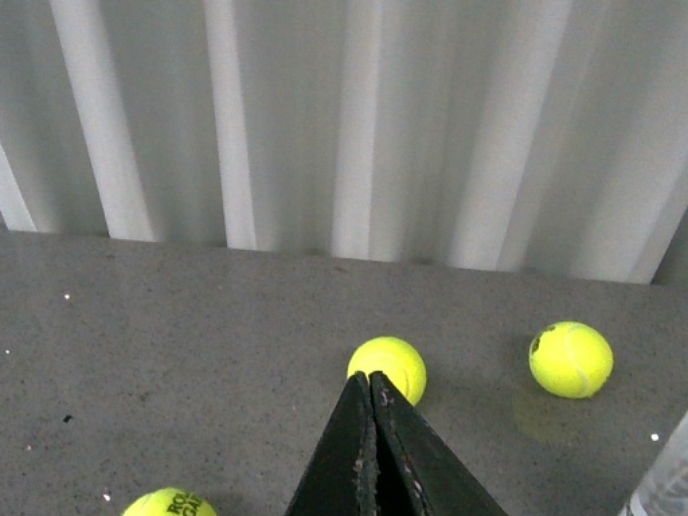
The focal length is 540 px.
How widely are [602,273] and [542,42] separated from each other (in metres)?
0.301

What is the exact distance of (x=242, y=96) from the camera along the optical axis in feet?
1.819

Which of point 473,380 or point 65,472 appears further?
point 473,380

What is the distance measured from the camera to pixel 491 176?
604 mm

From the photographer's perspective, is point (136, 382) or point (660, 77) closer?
point (136, 382)

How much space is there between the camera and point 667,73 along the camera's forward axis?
0.550 meters

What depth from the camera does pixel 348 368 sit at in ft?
1.681

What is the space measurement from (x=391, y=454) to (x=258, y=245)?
0.604m

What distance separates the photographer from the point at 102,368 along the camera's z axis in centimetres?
48.4

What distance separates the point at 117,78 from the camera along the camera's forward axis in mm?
554

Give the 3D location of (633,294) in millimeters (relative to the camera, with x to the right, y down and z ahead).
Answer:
(347, 45, 662)

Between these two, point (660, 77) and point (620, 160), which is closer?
point (660, 77)

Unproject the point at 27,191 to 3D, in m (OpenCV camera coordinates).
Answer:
(-0.390, -0.083, 0.638)

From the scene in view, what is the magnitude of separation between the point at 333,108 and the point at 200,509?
416 mm

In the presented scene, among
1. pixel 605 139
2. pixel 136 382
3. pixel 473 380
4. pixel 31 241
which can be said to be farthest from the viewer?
pixel 31 241

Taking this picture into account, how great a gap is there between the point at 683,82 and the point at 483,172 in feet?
0.658

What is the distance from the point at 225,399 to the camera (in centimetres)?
46.6

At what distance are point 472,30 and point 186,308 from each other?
406 millimetres

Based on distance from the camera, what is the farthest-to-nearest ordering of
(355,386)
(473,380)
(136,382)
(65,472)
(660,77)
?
(660,77)
(473,380)
(136,382)
(65,472)
(355,386)

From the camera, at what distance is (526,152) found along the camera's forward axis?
0.580 meters

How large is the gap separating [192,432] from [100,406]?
0.291 feet

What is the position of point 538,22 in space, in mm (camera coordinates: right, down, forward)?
(179, -218, 517)

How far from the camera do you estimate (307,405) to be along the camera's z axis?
1.536ft
